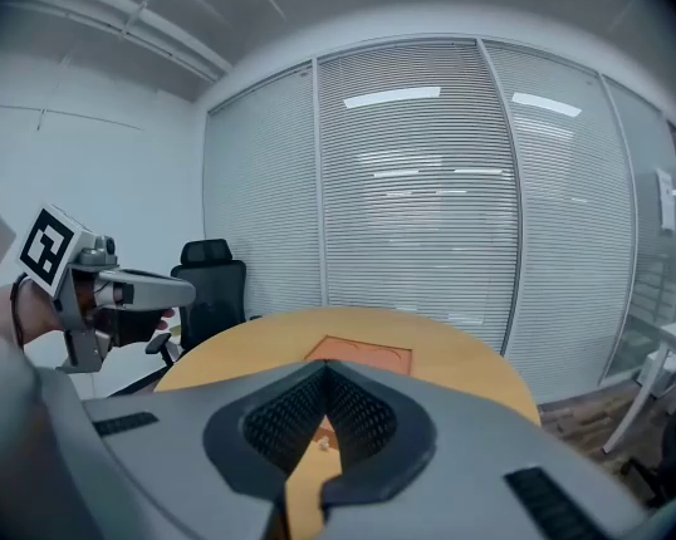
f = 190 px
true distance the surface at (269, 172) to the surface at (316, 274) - 752 mm
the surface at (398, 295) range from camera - 1013 mm
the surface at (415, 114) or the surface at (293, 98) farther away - the surface at (293, 98)
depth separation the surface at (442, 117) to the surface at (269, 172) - 368 mm
